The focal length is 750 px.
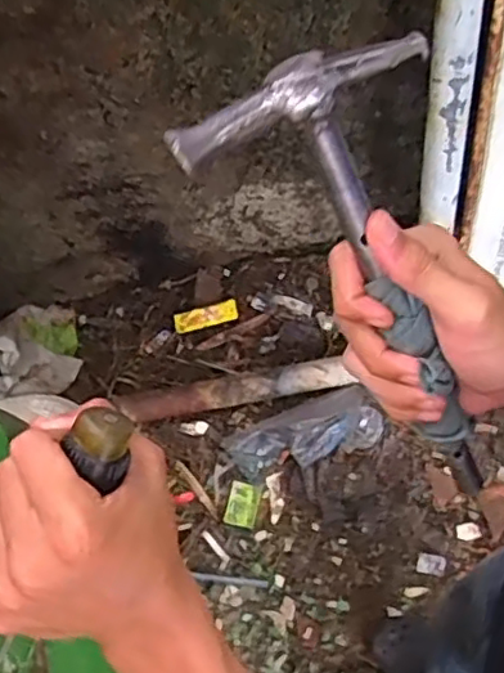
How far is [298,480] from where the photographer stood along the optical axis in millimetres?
1396

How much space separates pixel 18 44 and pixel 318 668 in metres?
1.07

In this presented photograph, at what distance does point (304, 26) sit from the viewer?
1004 mm

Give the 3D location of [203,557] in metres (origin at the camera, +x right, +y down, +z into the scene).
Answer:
(-0.085, 0.401, 1.381)

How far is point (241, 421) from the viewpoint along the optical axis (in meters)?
1.42

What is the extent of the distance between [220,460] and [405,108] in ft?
2.33

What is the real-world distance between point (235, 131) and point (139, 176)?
0.97 meters

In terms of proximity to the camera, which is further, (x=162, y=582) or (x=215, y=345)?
(x=215, y=345)

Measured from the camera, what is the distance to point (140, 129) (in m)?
1.13

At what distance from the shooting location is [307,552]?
4.495 feet

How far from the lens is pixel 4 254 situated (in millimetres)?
1358

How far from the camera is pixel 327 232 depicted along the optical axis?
1463 millimetres

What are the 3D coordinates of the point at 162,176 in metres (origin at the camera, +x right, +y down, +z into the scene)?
(-0.143, -0.260, 1.234)

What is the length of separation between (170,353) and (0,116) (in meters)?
0.56

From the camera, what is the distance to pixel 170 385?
4.759ft

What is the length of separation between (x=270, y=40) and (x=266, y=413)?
2.233 feet

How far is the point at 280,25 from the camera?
99.8cm

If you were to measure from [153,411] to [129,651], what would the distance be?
3.392 ft

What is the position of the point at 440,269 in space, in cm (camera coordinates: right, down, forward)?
(8.3, -2.9, 32.4)
